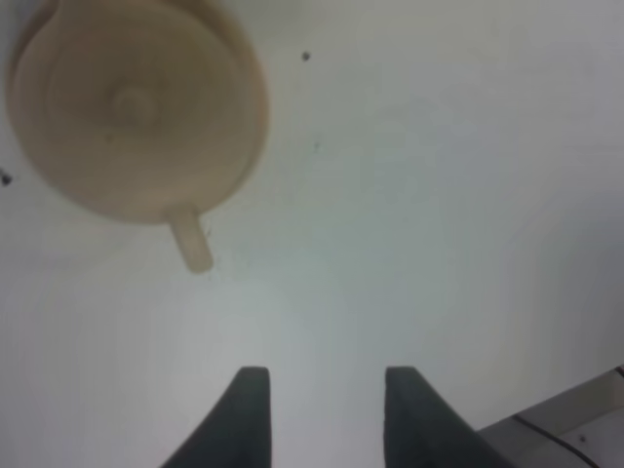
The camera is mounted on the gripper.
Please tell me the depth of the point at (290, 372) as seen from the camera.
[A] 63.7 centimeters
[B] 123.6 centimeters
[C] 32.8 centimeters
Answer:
[C] 32.8 centimeters
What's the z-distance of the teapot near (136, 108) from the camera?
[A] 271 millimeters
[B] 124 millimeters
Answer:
[A] 271 millimeters
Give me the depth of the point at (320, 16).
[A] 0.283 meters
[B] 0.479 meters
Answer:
[A] 0.283 meters
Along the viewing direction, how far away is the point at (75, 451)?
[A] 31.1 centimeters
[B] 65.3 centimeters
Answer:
[A] 31.1 centimeters
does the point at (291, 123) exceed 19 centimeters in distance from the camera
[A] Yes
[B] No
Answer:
[A] Yes
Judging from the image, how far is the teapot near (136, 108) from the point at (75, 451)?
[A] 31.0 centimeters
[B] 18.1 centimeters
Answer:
[B] 18.1 centimeters
